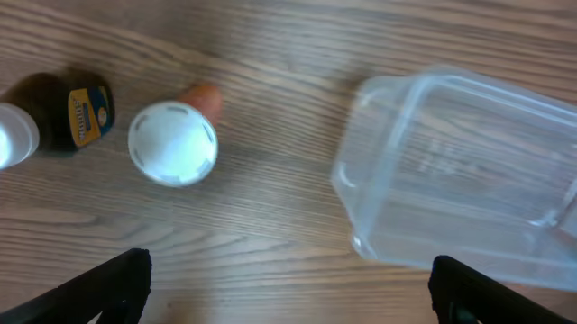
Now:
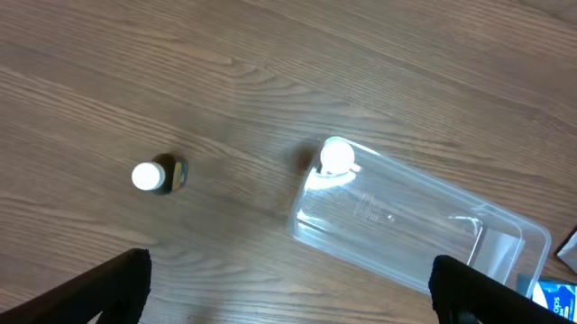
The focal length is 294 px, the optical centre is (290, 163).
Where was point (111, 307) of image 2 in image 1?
on the gripper
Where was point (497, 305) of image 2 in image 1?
on the gripper
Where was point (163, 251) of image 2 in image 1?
[108, 229]
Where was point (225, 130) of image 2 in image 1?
[168, 14]
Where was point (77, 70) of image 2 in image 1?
out of view
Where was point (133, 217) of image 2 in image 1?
[40, 187]
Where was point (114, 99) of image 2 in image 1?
out of view
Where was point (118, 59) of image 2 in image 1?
out of view
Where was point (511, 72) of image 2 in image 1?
out of view
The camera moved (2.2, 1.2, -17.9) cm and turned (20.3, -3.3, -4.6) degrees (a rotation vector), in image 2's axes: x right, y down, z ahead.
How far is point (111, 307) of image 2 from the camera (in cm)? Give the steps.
Match in image 1: it moves with the camera, so can't triangulate
Estimated depth ≈ 7.8 cm
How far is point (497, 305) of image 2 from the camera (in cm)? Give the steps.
Match in image 1: it moves with the camera, so can't triangulate
Estimated depth ≈ 6.6 cm
